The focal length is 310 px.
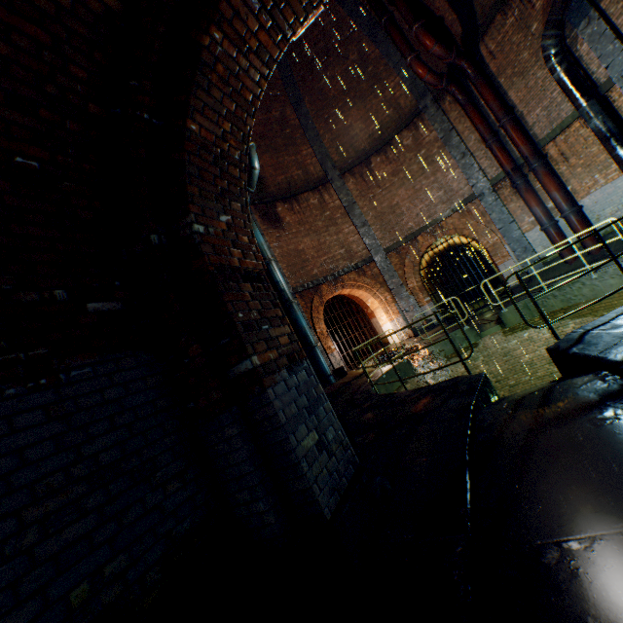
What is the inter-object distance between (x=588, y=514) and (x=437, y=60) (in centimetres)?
1763

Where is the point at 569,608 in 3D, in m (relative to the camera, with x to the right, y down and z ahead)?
(1.25, 1.44, 1.51)

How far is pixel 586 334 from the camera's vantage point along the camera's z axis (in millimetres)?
4469

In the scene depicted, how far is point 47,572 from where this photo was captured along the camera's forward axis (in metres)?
1.50

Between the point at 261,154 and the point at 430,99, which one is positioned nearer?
the point at 430,99

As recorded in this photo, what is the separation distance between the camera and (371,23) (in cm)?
1433

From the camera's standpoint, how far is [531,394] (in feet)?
12.9

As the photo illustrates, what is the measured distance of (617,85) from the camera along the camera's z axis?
30.2 feet

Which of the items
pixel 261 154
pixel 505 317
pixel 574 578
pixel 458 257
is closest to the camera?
pixel 574 578

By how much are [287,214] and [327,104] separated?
6.32m

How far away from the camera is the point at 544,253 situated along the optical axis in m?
13.0

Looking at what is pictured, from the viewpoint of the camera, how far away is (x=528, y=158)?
11.8m

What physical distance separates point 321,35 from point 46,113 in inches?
701

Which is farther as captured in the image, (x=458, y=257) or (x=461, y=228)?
(x=458, y=257)

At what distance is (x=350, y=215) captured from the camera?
16.4 meters

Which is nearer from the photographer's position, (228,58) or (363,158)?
(228,58)

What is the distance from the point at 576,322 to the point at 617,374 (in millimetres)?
8821

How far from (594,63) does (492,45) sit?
4.00 meters

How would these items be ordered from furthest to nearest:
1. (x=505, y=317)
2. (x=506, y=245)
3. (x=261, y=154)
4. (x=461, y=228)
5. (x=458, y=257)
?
(x=458, y=257), (x=261, y=154), (x=461, y=228), (x=506, y=245), (x=505, y=317)

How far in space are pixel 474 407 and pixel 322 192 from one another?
48.8 feet

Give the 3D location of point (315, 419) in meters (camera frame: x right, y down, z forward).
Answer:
(0.04, 0.93, 2.70)

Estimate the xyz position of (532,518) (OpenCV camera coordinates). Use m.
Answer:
(1.51, 1.41, 2.12)

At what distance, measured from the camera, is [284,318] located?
10.3 ft
